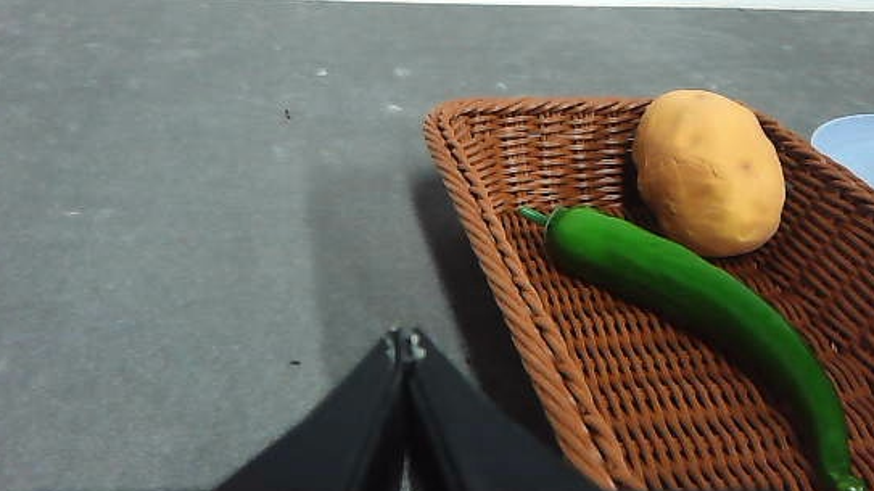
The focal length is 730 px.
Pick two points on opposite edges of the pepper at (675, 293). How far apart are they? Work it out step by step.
Actual size ~ 14.0 cm
Edge pixels: (571, 207), (847, 437)
Size in the image = sqrt((847 - 571)**2 + (437 - 207)**2) = 359 px
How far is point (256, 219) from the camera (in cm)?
39.2
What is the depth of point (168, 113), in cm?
49.4
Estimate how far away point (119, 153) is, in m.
0.441
